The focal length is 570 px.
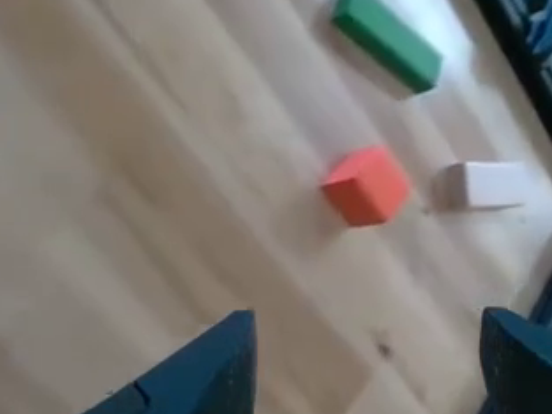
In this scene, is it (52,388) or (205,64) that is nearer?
(52,388)

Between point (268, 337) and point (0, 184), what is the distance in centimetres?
14.1

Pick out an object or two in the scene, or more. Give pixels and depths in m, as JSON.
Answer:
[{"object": "green bar", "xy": [385, 36], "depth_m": 0.338}, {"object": "small tan block", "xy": [487, 185], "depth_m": 0.381}, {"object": "red-orange cube", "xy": [364, 187], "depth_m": 0.295}]

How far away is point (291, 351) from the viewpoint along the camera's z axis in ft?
0.973

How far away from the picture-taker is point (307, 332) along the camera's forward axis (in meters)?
0.303

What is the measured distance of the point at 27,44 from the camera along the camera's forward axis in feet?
0.805

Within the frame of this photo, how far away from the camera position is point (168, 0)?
0.923 feet

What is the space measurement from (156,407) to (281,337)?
0.231 m

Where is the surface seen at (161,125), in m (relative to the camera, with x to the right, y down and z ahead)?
(-0.052, -0.037, 0.272)

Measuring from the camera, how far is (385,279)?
1.105 feet

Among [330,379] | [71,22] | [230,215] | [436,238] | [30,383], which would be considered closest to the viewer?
[30,383]

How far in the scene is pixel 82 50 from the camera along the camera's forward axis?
257mm

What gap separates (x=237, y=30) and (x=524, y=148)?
0.817 feet

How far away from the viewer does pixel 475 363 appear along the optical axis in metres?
0.372

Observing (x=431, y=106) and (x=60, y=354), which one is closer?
(x=60, y=354)

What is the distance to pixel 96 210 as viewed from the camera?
0.826 feet

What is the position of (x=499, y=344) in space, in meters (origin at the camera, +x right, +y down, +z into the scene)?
(0.038, 0.023, 0.093)

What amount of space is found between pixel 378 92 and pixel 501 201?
0.123 meters
